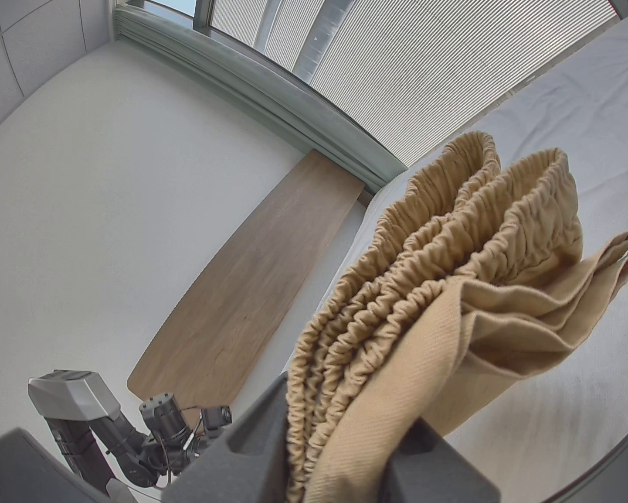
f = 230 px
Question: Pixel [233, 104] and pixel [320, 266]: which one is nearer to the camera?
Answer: pixel [320, 266]

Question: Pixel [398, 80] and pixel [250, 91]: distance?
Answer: 0.800 m

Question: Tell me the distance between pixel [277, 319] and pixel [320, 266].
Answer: 0.325 m

